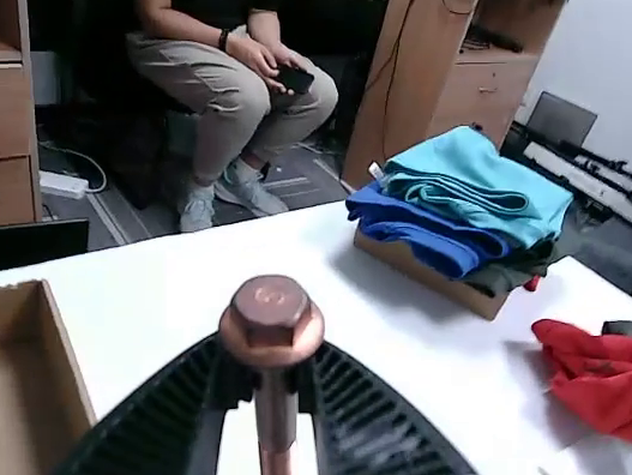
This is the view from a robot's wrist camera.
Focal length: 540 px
1. distance from camera to the red cloth at x=621, y=376, in cm?
From the lens, the red cloth at x=621, y=376 is about 37.7 centimetres away.
2. camera to the copper bolt at x=274, y=320 distance pls
Answer in cm.
The estimated depth of the copper bolt at x=274, y=320 from the camera is 11.1 centimetres.
3. Work out which of the spot at pixel x=78, y=420 and the spot at pixel x=470, y=293 is closer to the camera.
When the spot at pixel x=78, y=420 and the spot at pixel x=470, y=293 are compared by distance to the camera, the closer is the spot at pixel x=78, y=420.
4. Tell me if the spot at pixel x=307, y=113 is beyond 300 centimetres from the camera. True or false?
false
